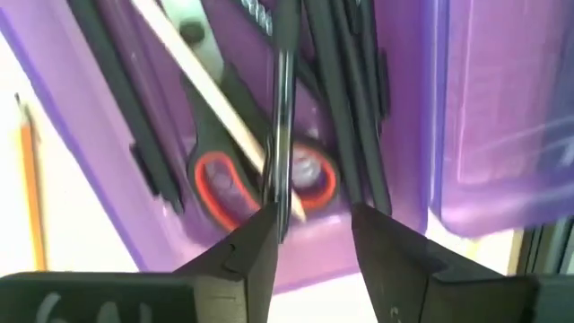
If I nudge the pale pencil at 202,85 horizontally to increase its separation from the gripper, does it move right or left?
Left.

From the camera's view, which way should the gripper move to get away from the pale pencil at 202,85: right or left?
Right.

